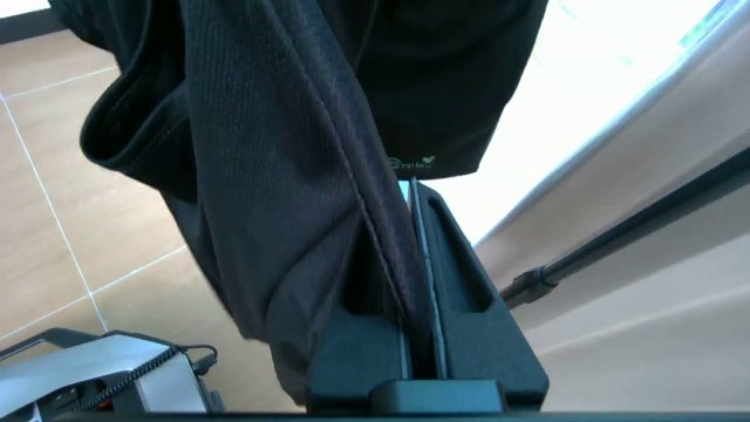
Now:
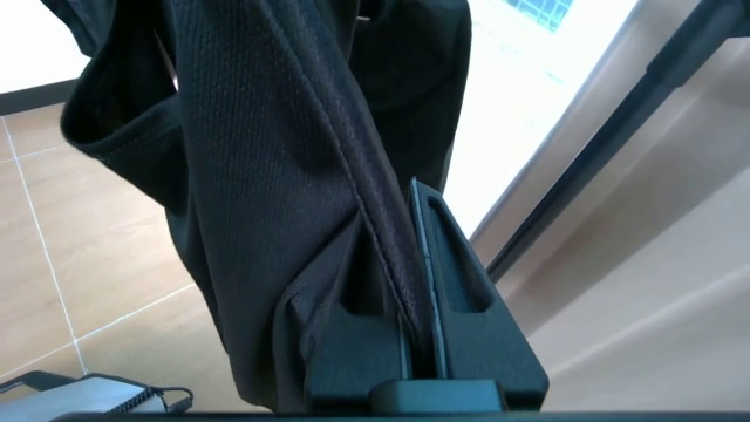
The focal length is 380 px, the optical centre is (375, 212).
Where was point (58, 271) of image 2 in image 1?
[64, 222]
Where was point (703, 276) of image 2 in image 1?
out of view
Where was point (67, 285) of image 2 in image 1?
[75, 237]
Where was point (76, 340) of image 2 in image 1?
[91, 293]
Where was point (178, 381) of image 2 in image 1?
[199, 335]
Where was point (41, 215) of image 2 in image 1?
[39, 162]
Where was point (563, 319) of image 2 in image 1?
[611, 290]
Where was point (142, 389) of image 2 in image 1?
[166, 348]
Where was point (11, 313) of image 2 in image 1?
[21, 266]
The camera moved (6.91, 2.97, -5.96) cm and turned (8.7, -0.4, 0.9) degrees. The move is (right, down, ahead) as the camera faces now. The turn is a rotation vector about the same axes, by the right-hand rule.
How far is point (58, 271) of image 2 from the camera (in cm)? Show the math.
Same point in image 1: (64, 222)
Lens distortion: too large to triangulate
Depth by eye: about 111.8 cm
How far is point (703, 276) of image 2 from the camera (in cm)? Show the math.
Same point in image 1: out of view, so can't triangulate
Depth by eye: about 43.5 cm
